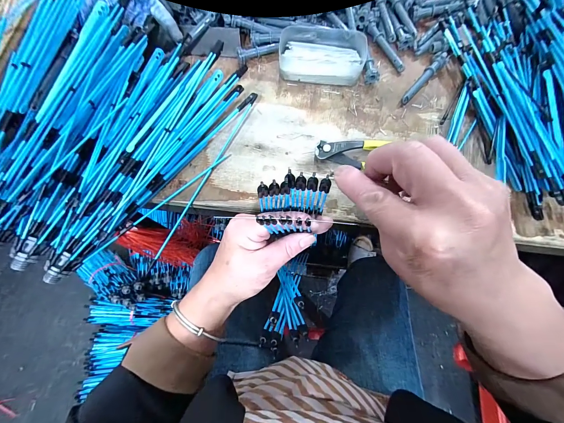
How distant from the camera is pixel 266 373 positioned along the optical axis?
1.190ft

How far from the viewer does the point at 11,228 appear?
0.286 m

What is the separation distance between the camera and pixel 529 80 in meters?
0.357

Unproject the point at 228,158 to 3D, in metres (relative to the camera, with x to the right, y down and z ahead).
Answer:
(-0.070, -0.070, 0.339)

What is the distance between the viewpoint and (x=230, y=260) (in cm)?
22.0

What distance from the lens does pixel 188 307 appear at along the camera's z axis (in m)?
0.237

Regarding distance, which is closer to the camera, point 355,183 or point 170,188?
point 355,183

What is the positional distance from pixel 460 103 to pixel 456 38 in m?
0.103

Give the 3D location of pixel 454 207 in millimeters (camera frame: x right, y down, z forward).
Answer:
(83, -2, 125)

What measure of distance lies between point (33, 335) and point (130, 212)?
3.894ft

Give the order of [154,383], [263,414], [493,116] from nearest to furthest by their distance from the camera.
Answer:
[263,414] → [154,383] → [493,116]

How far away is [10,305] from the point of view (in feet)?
3.400

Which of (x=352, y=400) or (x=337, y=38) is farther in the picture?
(x=337, y=38)

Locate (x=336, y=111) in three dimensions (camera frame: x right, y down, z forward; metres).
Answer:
(0.077, -0.140, 0.363)

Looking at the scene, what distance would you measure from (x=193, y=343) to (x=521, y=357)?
23.4 cm

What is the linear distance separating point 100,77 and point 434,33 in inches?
18.49

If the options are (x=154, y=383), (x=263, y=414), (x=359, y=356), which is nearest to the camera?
(x=263, y=414)

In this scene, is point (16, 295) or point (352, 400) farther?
point (16, 295)

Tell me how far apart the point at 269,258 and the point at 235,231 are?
3.7cm

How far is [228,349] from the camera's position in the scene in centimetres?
38.2

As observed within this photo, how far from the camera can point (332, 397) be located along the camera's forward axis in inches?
10.94

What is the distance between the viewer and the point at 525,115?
1.047ft

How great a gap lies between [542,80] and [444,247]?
394 millimetres
